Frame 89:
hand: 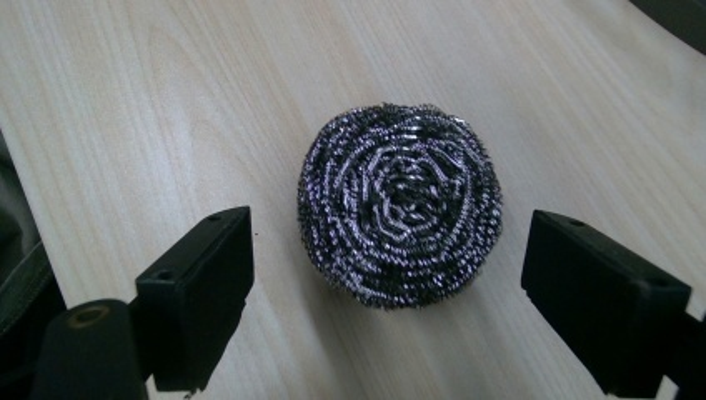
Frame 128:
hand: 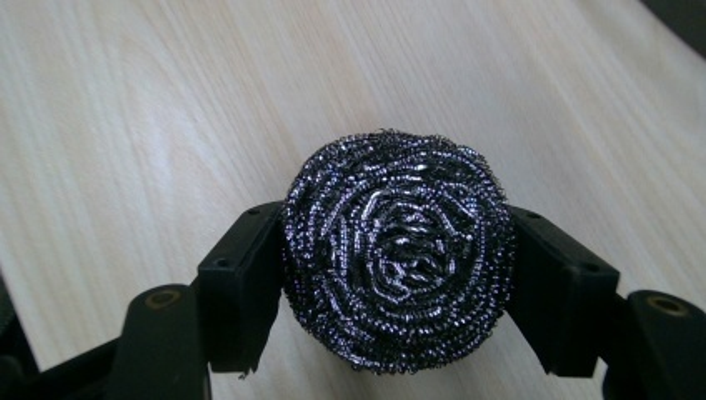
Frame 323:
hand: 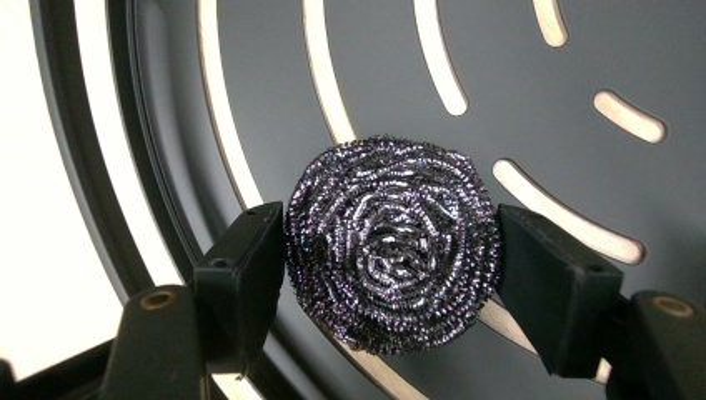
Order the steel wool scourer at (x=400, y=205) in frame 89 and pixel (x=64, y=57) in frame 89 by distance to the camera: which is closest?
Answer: the steel wool scourer at (x=400, y=205) in frame 89
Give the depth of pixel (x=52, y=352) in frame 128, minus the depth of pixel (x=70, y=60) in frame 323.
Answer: -2.3cm
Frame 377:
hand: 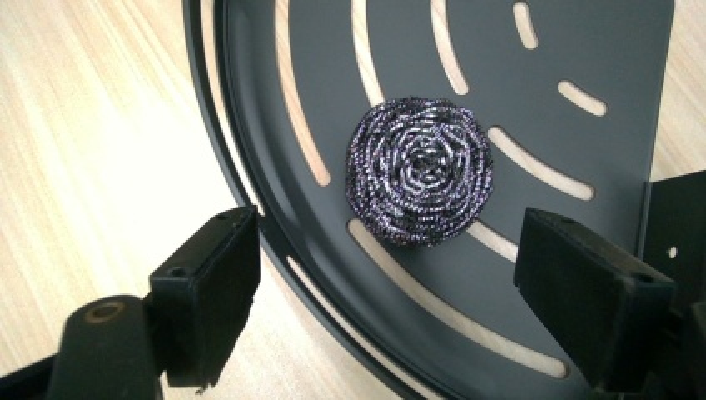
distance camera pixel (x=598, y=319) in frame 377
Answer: 6.9cm
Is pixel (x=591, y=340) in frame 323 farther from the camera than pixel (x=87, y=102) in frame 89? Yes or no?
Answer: no
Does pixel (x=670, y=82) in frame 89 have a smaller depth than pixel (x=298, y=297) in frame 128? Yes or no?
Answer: no
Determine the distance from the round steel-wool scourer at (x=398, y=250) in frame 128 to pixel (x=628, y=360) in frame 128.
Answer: 4.4cm
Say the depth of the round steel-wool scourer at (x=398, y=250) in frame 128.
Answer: 7.8cm
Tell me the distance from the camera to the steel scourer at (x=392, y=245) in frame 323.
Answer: 7.9cm
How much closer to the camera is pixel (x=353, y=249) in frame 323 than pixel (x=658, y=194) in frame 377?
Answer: 8.0cm
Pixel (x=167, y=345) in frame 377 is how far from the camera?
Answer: 6.7cm
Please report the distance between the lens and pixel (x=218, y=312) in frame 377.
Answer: 7.3cm
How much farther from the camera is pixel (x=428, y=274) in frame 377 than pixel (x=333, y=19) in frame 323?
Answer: 3.9cm
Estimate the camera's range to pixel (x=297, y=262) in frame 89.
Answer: 13.1cm
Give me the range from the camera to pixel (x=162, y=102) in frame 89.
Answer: 13.9cm
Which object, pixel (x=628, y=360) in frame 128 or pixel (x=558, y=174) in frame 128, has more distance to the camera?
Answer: pixel (x=558, y=174) in frame 128
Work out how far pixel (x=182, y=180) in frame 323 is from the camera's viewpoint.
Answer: 13.4cm
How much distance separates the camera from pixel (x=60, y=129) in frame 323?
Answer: 14.0cm
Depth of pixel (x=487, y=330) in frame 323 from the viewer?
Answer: 12.6cm
